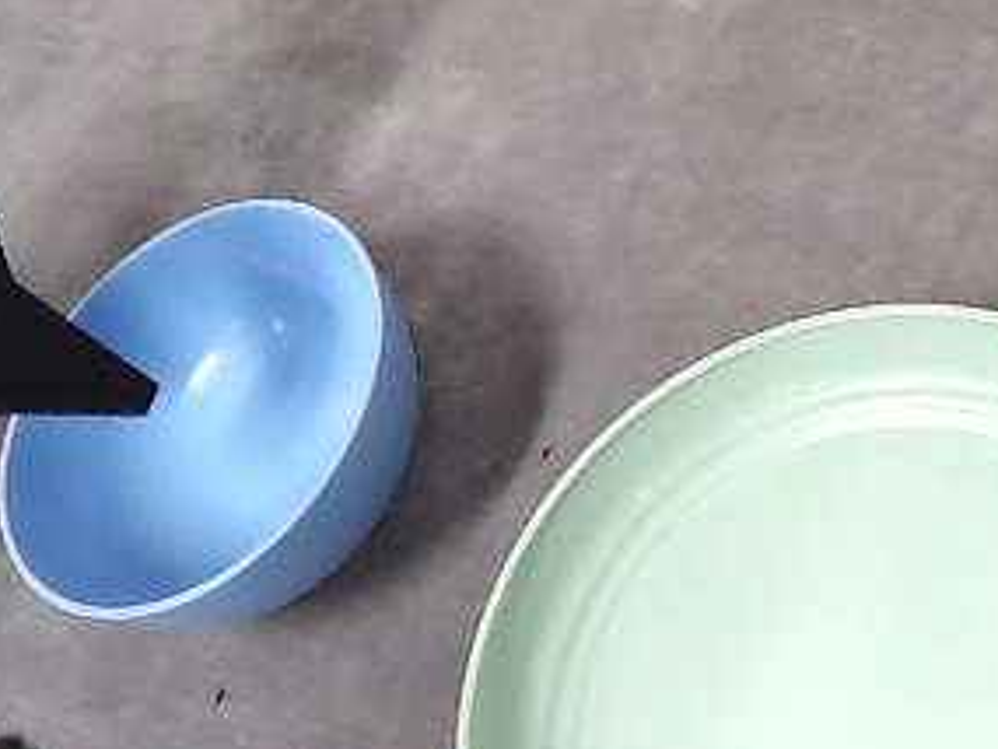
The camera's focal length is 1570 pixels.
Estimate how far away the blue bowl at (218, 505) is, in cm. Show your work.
Real size ~ 12.9 cm
Opposite edges: (114, 618), (333, 219)
Apparent size = sqrt((333 - 114)**2 + (618 - 219)**2) = 455 px
Depth = focal length * real size / apparent size = 1570 * 12.9 / 455 = 44.5 cm
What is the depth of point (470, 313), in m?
0.496
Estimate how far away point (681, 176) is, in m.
0.484
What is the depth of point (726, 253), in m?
0.462
